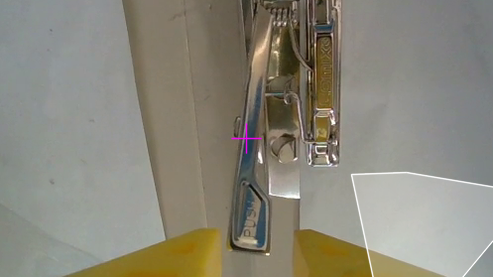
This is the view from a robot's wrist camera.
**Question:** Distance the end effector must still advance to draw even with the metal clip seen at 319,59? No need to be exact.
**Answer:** 0.05 m

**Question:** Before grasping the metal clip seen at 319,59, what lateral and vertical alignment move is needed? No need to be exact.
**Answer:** Right: 0.02 m and up: 0.03 m

